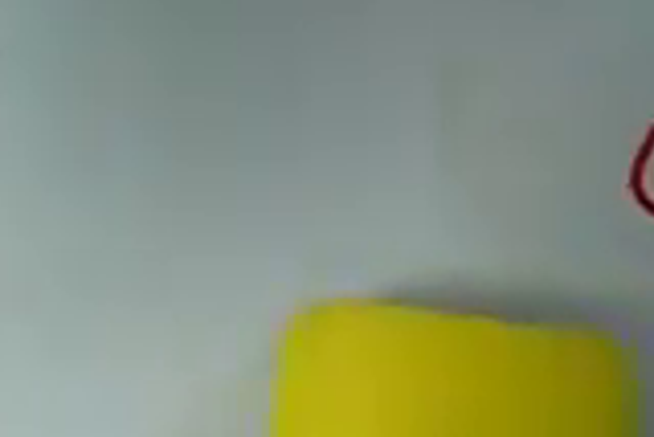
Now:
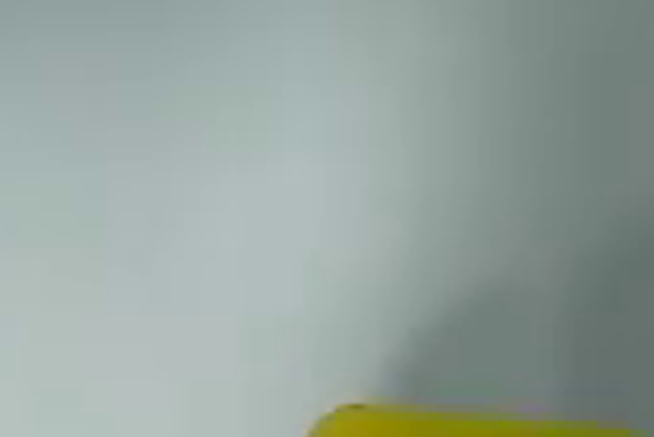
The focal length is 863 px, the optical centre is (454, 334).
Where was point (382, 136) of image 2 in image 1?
out of view
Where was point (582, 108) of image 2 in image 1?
out of view
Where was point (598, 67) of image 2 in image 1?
out of view
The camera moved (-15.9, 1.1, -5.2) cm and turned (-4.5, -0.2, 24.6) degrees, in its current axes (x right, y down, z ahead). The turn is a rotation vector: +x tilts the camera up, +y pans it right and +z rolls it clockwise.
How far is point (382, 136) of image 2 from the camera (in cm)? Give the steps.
Match in image 1: out of view, so can't triangulate
Estimated depth ≈ 17.9 cm
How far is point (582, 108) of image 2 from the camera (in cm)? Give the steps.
Match in image 1: out of view, so can't triangulate
Estimated depth ≈ 18.3 cm
